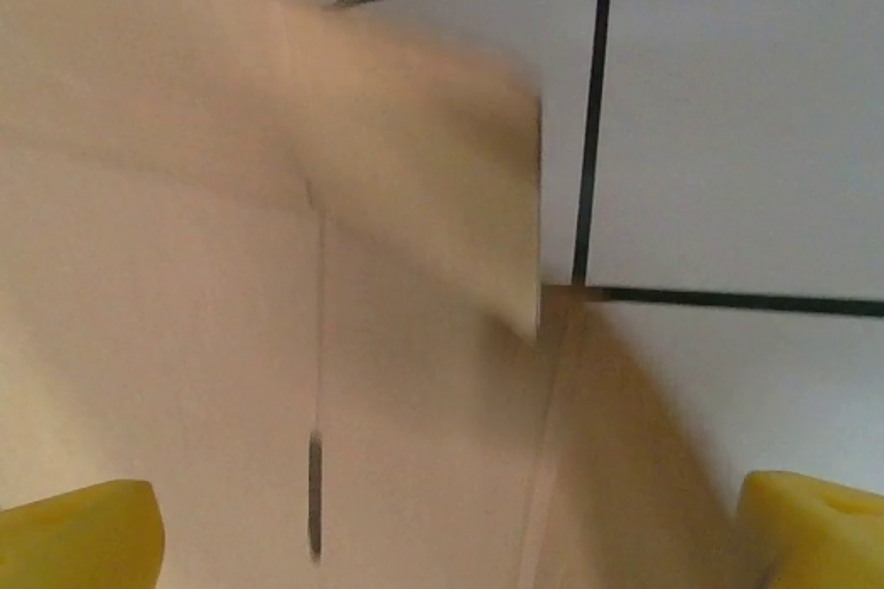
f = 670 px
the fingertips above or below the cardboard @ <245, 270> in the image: below
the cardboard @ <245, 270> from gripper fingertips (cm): 12.4
